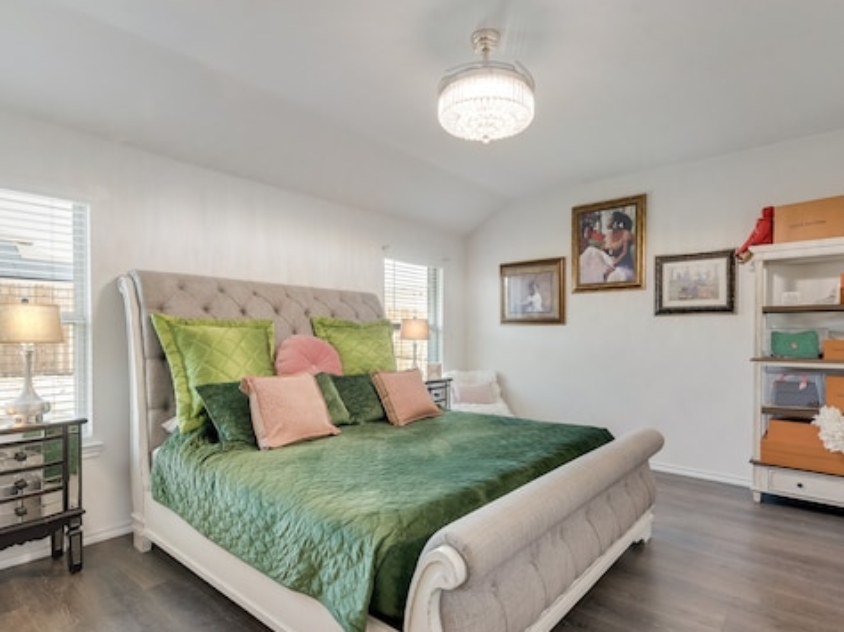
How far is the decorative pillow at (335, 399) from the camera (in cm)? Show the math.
Endpoints: (322, 372), (344, 425)
Physical size ≈ 34.0 cm
Apparent size = sqrt((344 - 322)^2 + (425 - 372)^2) = 57 px
Focal length ≈ 470 px
Depth = focal length * physical size / apparent size = 470 * 34.0 / 57 = 280.4 cm
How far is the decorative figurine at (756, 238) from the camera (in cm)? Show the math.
Endpoints: (774, 207), (739, 261)
Physical size ≈ 45.2 cm
Apparent size = sqrt((774 - 739)^2 + (261 - 207)^2) = 64 px
Depth = focal length * physical size / apparent size = 470 * 45.2 / 64 = 331.9 cm
